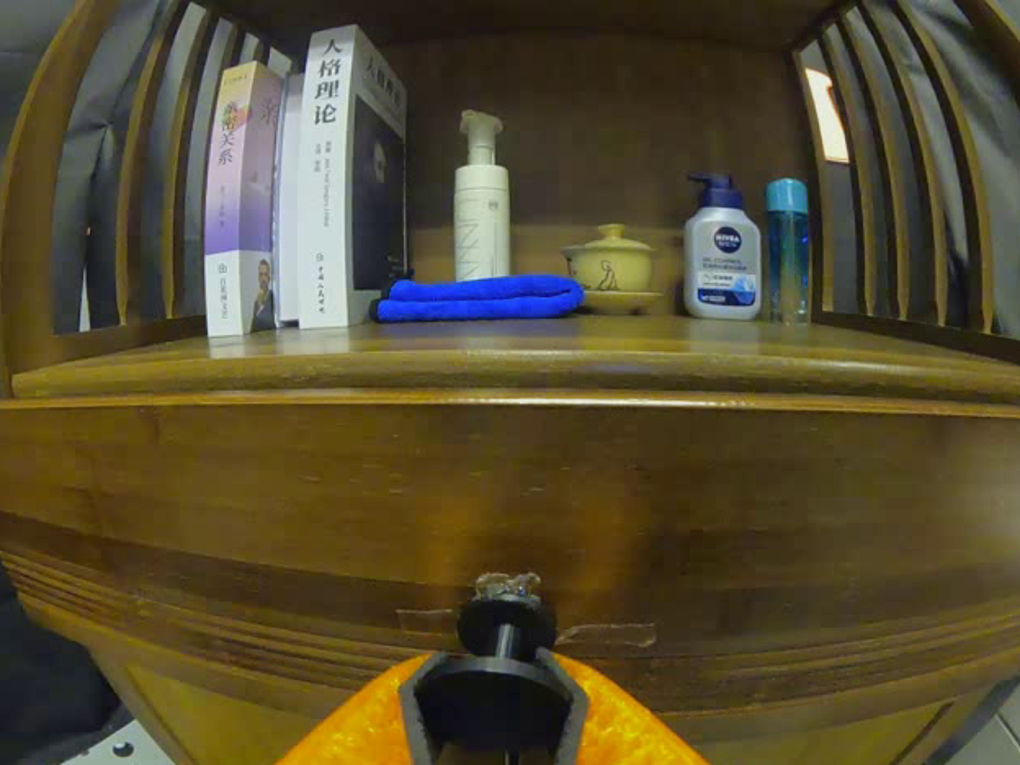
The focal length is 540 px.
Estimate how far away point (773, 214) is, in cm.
35.4
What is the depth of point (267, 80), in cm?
25.9
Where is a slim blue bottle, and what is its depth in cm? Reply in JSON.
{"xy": [788, 249], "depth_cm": 36.1}
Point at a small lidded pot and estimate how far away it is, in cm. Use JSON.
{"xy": [610, 265], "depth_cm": 37.5}
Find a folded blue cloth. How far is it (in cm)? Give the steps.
Location: (481, 298)
Opposite edges: (376, 303), (583, 294)
Size in pixels = sqrt((583 - 376)**2 + (303 - 294)**2) = 207 px
True size ~ 13.5 cm
Distance from the camera = focal length * true size / size in pixels = 540 * 13.5 / 207 = 35.2 cm
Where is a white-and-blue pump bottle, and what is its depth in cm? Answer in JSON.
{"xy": [723, 252], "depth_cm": 36.4}
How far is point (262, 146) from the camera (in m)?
0.281
